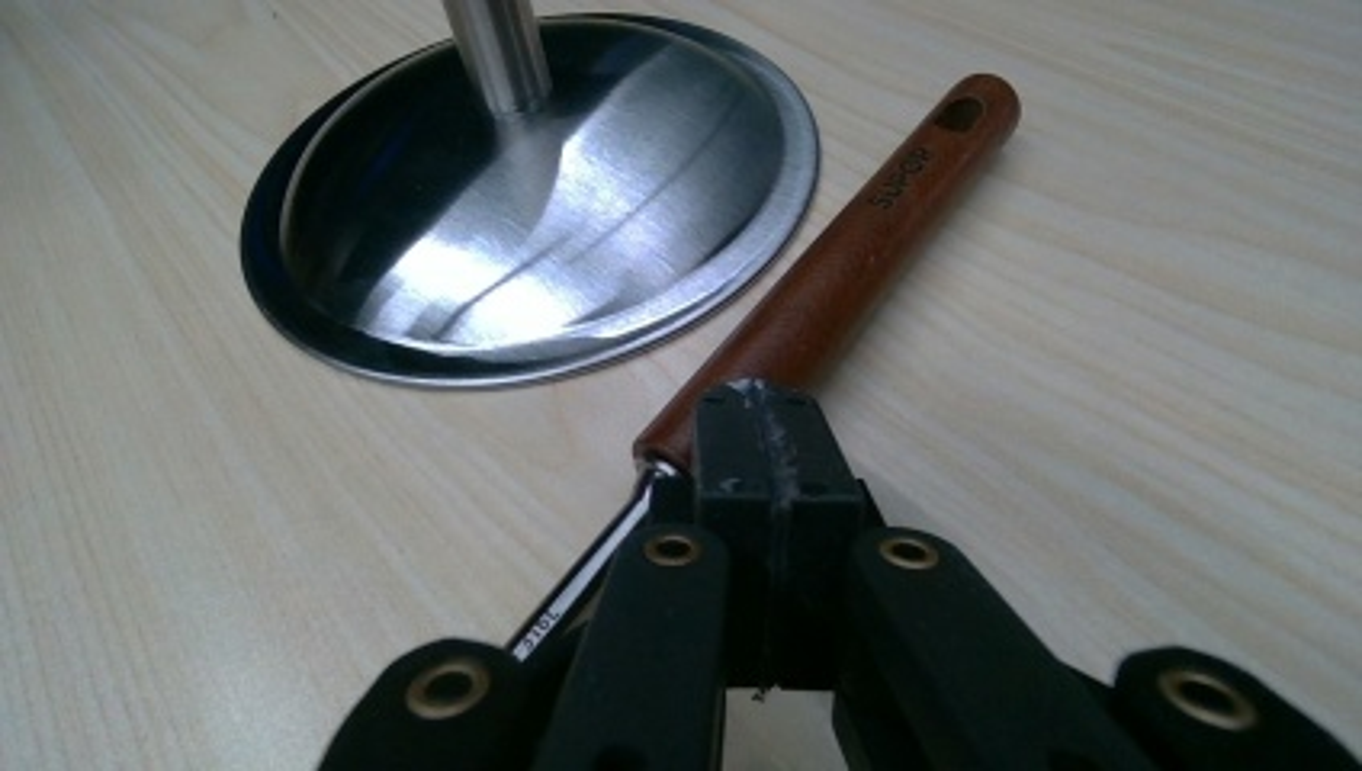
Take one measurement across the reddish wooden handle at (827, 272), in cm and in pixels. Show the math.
True span ≈ 1.7 cm
Edge pixels: (803, 251), (866, 307)
Span in pixels = √((866 − 803)² + (307 − 251)²) = 84 px
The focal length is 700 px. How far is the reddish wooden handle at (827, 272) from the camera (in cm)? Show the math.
Depth = focal length × true span / span in pixels = 700 × 1.7 / 84 = 14.2 cm
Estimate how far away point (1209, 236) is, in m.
0.15
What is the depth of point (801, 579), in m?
0.08
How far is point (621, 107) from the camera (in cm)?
18.8
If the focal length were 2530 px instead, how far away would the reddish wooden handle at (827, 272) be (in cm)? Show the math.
Depth = focal length × true span / span in pixels = 2530 × 1.7 / 84 = 51.2 cm
